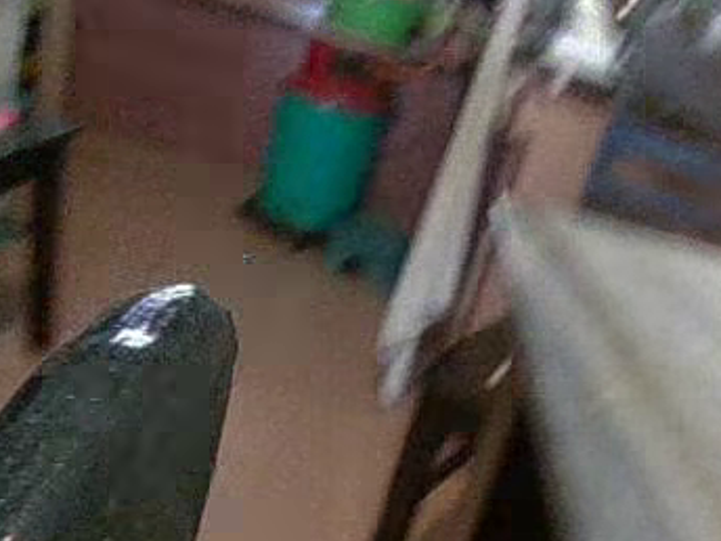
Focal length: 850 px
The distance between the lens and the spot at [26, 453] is 6.6 cm.
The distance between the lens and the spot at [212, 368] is 9.2 cm.
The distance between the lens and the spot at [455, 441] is 93.8 cm.
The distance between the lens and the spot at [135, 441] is 7.2 cm.
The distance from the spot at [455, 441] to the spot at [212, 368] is 87.4 cm.
